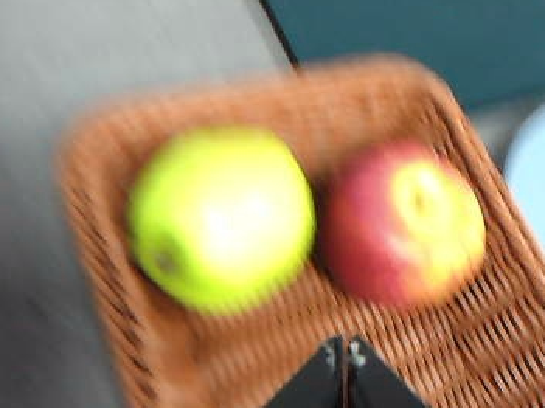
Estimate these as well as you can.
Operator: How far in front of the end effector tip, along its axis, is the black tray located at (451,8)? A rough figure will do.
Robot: roughly 398 millimetres
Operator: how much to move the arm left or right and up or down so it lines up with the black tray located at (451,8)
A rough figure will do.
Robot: 71 millimetres to the right; 37 millimetres up
